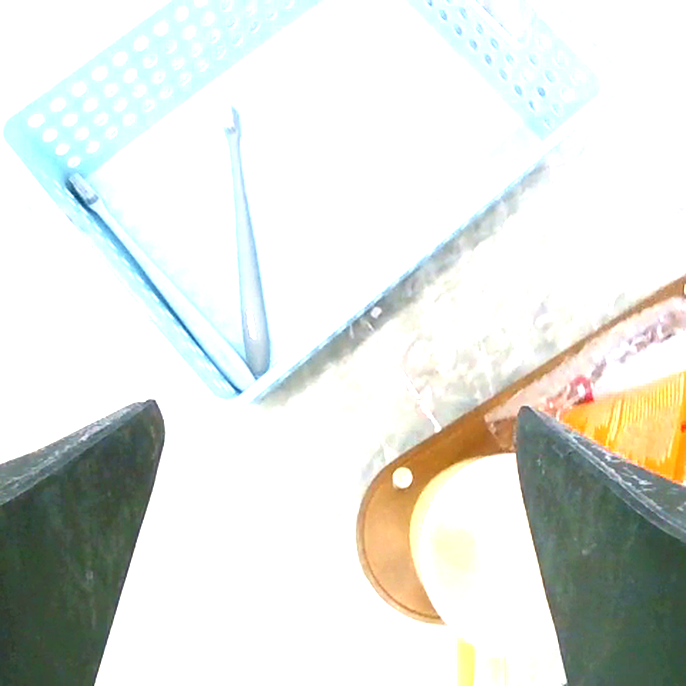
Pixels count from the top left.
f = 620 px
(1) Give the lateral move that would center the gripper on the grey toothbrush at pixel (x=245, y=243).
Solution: left: 2.8 inches
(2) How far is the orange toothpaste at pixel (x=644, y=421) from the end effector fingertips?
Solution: 5.9 inches
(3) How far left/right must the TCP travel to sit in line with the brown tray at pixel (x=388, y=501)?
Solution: right: 0.8 inches
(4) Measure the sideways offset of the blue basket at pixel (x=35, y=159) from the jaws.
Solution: left: 7.3 inches
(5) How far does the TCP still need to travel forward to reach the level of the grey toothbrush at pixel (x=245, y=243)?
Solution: 8.9 inches
